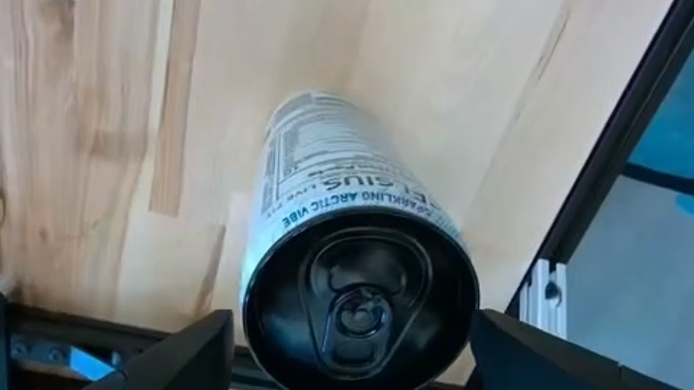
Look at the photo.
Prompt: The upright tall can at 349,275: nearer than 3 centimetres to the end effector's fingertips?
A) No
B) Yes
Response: B

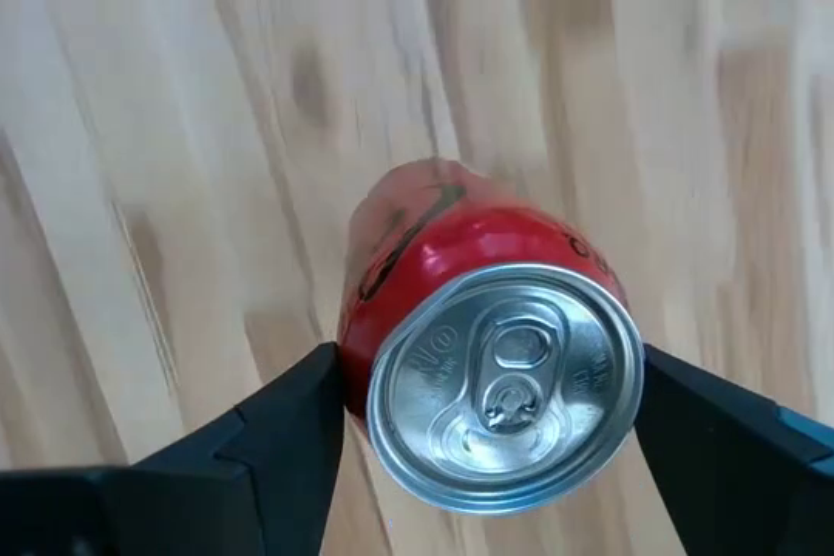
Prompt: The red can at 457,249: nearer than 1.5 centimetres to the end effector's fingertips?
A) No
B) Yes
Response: A

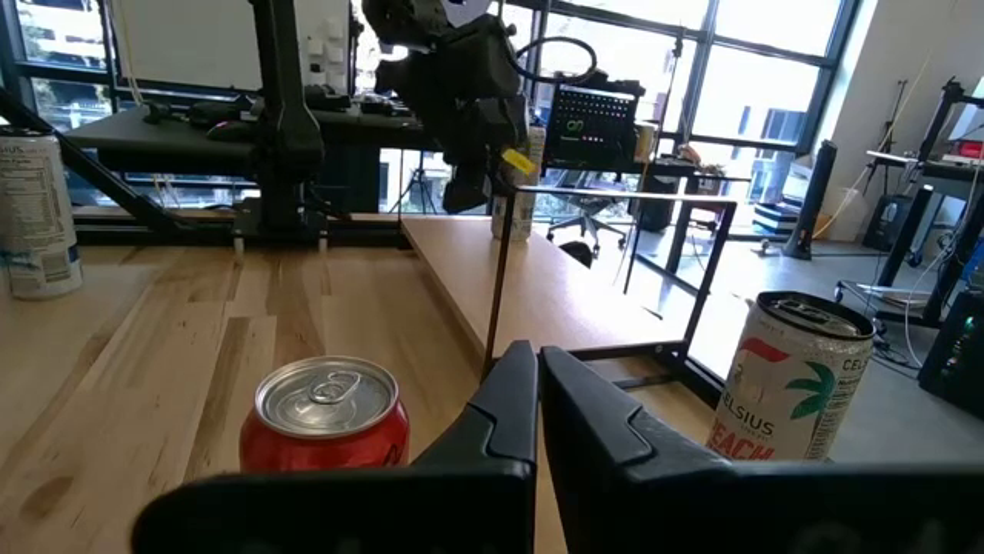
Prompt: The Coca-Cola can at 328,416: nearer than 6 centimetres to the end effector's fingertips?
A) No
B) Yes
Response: A

